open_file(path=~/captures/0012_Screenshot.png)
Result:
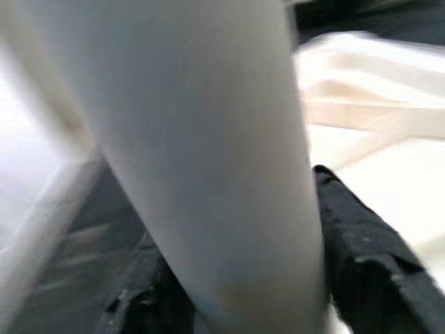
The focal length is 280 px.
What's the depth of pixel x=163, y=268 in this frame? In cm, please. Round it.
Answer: ~6 centimeters.
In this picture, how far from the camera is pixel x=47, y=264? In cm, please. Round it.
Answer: ~26 centimeters.
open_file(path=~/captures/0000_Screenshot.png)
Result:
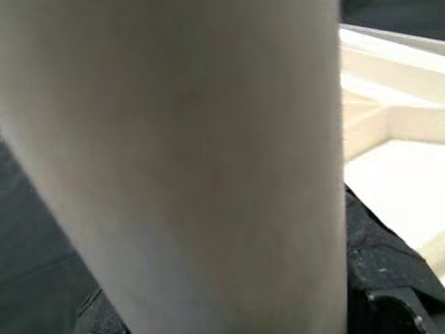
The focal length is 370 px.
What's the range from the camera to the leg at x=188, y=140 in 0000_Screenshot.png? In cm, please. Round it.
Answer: ~4 centimeters.
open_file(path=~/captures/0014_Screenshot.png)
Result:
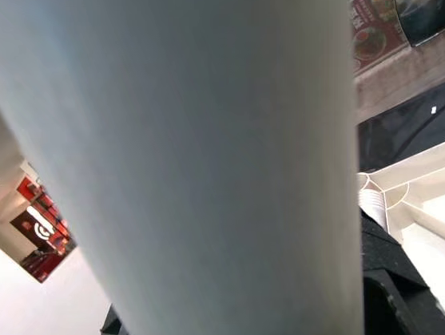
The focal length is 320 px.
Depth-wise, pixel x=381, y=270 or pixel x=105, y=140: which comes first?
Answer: Pixel x=105, y=140.
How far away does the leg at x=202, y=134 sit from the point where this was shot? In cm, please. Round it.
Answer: ~5 centimeters.
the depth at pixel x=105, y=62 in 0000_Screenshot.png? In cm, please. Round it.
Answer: ~4 centimeters.
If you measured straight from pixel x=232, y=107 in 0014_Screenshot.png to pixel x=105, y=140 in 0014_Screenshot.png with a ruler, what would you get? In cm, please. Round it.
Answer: ~2 centimeters.
